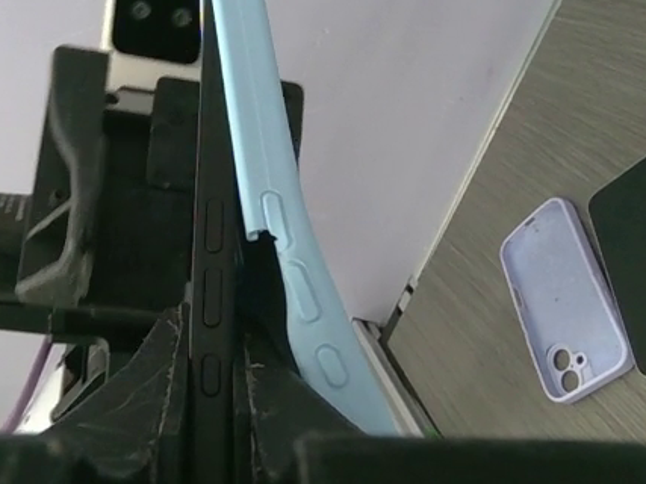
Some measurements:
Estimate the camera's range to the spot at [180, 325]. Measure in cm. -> 12.4
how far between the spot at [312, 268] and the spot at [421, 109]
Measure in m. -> 0.612
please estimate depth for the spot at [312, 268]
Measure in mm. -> 123
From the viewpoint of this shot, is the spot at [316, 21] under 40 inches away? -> yes
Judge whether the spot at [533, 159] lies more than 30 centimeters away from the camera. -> yes
